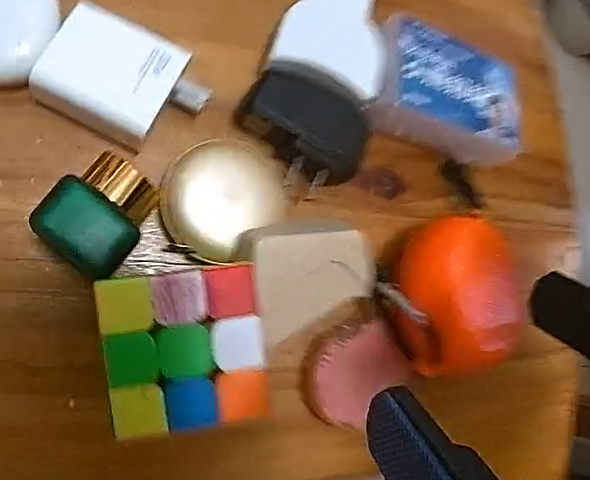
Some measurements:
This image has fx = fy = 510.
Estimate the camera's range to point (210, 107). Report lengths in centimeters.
It's about 23 centimeters away.
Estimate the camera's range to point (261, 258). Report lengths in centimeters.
It's about 20 centimeters away.
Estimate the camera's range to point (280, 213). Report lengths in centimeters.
It's about 22 centimeters away.
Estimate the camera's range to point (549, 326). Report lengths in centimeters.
It's about 14 centimeters away.
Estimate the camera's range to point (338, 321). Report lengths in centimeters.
It's about 24 centimeters away.
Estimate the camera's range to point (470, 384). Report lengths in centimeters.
It's about 27 centimeters away.
